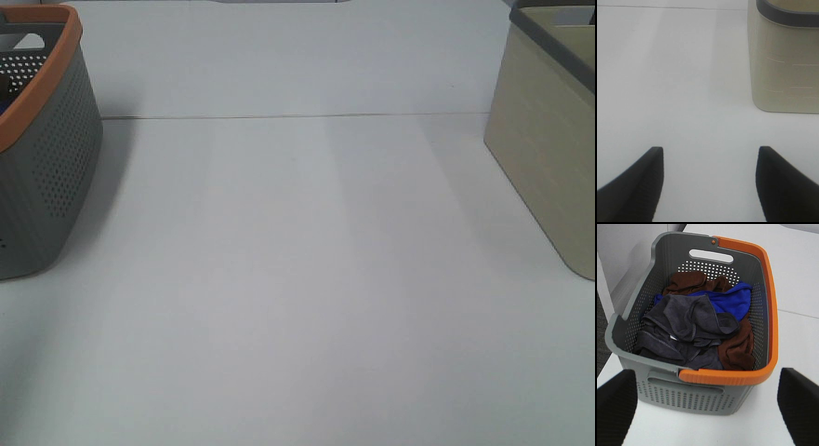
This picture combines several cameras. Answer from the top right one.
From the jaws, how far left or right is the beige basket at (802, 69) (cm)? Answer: 13.8 centimetres to the right.
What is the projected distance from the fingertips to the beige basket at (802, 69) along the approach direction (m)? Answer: Around 0.228 metres.
